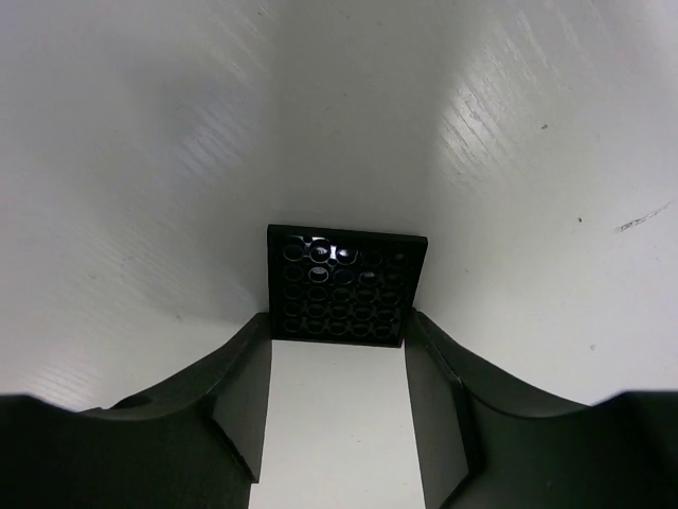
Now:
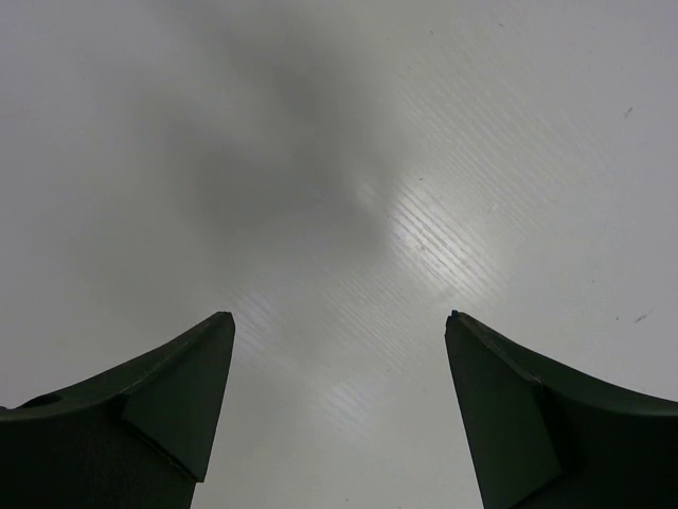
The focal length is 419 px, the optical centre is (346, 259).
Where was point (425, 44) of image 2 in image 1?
out of view
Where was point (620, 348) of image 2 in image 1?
[569, 278]
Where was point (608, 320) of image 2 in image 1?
[558, 222]
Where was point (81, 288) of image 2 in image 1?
out of view
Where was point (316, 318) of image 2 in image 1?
out of view
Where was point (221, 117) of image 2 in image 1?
out of view
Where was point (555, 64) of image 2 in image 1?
out of view
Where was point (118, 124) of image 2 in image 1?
out of view
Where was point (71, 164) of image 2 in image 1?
out of view
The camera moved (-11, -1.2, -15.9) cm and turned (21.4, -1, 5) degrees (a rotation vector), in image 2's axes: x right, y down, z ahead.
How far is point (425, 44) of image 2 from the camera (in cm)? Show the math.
In image 1: out of view, so can't triangulate
Estimated depth ≈ 22.6 cm
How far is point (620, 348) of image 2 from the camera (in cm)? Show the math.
In image 1: (569, 278)
Lens distortion: small
With the camera's turn undone = (569, 278) rotated by (-21.4, 1, -5) degrees = (606, 423)
Parallax in y = 423 − 348 = 75 px
Pixels from centre = 423 − 259 = 164 px
Depth = (focal length × move down − pixels from centre × move ahead) ÷ parallax = (419 × (-1.2) − 164 × (-15.9)) ÷ 75 = (-502.8 − (-2607.6)) ÷ 75 = 2104.8 ÷ 75 = 28.1 cm
